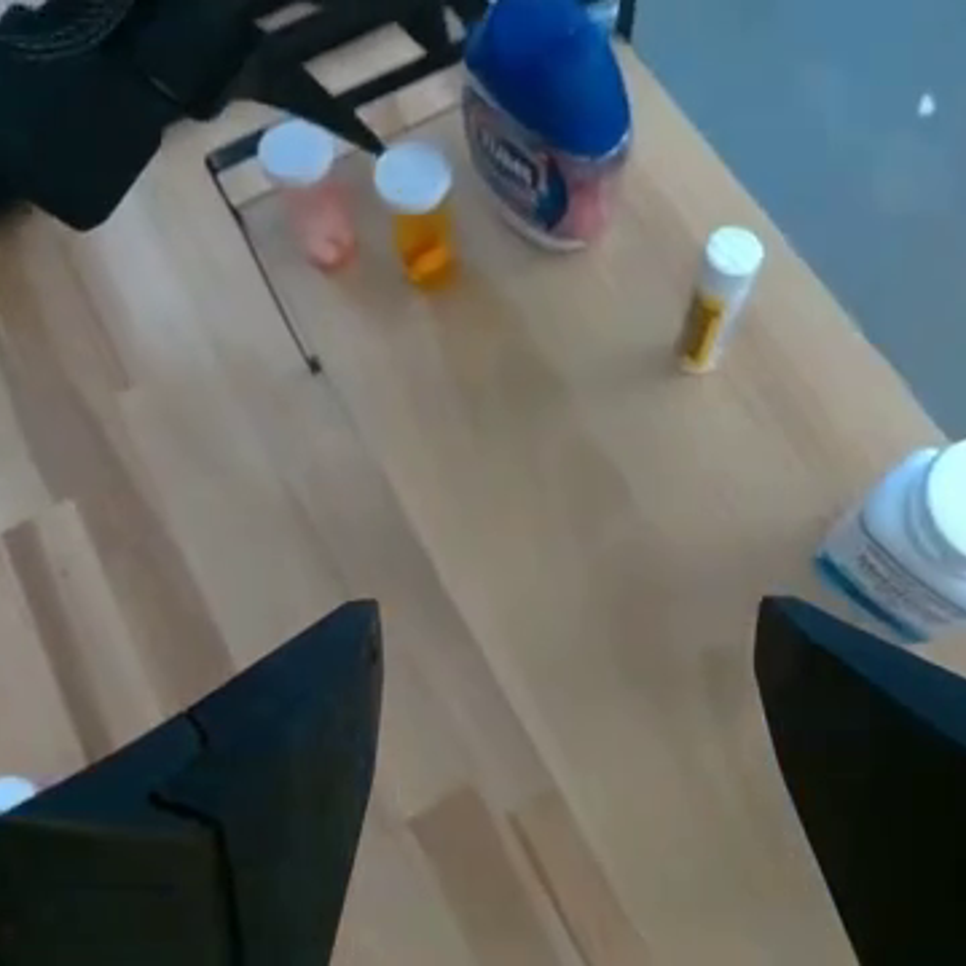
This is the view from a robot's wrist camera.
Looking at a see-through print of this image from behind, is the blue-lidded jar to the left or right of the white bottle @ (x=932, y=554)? Right.
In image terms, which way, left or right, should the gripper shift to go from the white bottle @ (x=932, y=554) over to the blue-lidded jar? Left.
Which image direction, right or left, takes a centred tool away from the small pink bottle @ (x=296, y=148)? Right.
